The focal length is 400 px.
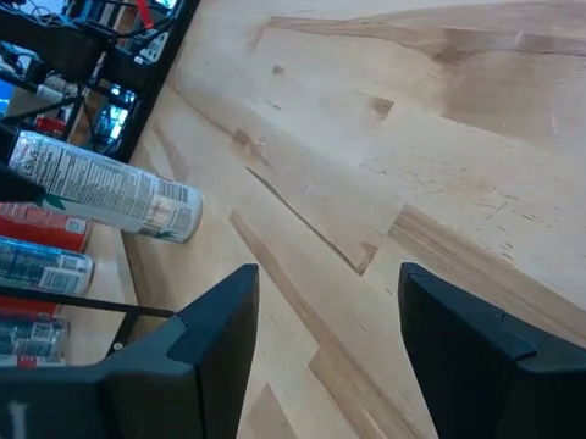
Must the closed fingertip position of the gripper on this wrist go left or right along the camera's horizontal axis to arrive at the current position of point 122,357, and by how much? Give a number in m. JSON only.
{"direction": "left", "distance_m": 0.038}

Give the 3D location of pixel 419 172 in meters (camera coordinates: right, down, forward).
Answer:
(0.063, -0.023, 0.196)

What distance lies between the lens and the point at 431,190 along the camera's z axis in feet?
0.62

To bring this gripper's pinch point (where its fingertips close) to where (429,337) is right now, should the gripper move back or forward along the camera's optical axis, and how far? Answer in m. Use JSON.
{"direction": "back", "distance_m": 0.024}

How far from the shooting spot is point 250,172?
333mm

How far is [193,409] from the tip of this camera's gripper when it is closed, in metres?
0.06

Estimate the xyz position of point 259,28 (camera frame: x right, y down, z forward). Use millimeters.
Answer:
(-34, -195, 406)

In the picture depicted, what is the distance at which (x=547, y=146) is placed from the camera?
15.2 centimetres

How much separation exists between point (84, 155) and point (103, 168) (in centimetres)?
1.7

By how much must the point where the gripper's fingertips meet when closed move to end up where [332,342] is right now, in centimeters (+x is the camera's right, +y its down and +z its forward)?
(0.9, 4.6, 10.1)

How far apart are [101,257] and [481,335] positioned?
18.37 inches

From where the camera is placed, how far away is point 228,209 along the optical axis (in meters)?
0.34

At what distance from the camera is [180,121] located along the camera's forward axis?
0.53 m

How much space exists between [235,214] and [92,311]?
213mm

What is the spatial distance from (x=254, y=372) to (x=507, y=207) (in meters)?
0.18

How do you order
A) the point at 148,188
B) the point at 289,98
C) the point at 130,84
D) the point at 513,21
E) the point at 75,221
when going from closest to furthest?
the point at 513,21 → the point at 289,98 → the point at 148,188 → the point at 75,221 → the point at 130,84

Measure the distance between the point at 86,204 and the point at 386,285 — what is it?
252 millimetres

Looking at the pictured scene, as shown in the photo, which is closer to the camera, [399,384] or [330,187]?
[399,384]

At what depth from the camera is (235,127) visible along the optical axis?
1.256 feet

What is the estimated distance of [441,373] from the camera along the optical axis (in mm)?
80

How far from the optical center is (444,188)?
182 millimetres

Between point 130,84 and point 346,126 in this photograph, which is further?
point 130,84

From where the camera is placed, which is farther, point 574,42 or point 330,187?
point 330,187

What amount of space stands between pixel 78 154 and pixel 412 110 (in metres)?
0.26

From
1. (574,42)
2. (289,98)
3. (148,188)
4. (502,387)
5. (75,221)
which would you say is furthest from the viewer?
(75,221)

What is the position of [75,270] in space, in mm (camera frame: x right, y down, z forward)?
(-243, 57, 444)

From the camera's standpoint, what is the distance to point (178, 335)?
67mm
